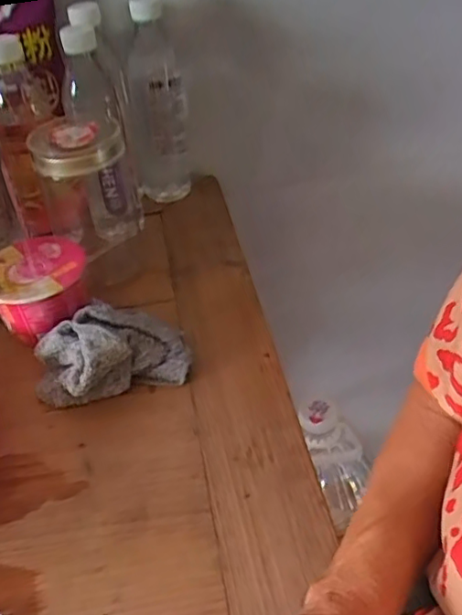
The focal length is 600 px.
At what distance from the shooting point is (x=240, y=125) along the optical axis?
88.5cm

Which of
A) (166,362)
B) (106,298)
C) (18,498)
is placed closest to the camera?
(18,498)

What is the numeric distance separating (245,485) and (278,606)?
9.0cm

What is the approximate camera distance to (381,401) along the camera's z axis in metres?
1.176

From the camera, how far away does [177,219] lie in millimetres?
723

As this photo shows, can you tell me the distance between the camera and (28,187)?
65.6 cm

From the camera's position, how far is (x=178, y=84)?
67.6 cm

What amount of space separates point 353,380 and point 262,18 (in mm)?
642

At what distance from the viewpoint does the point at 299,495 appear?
1.423ft

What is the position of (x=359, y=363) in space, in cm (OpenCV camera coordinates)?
(24.2, 10.5, 113.7)

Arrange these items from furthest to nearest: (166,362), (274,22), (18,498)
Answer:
(274,22)
(166,362)
(18,498)

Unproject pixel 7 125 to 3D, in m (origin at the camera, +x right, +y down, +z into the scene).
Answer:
(-0.226, -0.184, 0.608)

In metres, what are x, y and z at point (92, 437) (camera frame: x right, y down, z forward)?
(-0.112, 0.105, 0.481)

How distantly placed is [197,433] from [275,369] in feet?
0.320

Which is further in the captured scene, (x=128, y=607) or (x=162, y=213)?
(x=162, y=213)

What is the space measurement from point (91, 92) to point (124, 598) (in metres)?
0.462

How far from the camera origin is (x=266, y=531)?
41.4cm

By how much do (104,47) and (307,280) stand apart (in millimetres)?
529

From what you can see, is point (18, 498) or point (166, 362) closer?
point (18, 498)

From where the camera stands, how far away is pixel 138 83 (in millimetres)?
686

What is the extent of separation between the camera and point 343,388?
1.138m

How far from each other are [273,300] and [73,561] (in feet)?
2.079

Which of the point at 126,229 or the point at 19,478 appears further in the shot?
the point at 126,229
